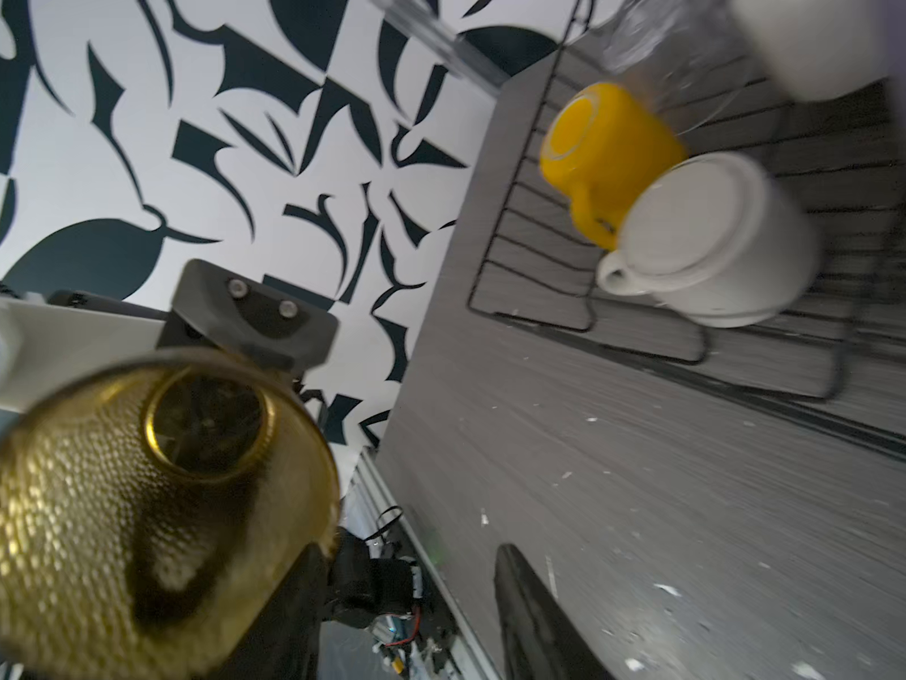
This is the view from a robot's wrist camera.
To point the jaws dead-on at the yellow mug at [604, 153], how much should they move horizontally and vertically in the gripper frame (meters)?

It's 0.141 m to the right and 0.079 m up.

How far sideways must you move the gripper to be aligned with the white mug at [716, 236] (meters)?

Looks like 0.164 m to the right.

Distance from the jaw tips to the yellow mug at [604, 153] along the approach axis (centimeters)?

Around 25.6 cm forward.

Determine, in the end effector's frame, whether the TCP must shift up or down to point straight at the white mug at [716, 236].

For pointing at the white mug at [716, 236], the required vertical shift in the end effector's frame is up.

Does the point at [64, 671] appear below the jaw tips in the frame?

Yes.

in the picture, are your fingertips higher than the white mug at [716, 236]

No.

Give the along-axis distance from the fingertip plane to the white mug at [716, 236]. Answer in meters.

That'd be 0.150 m.

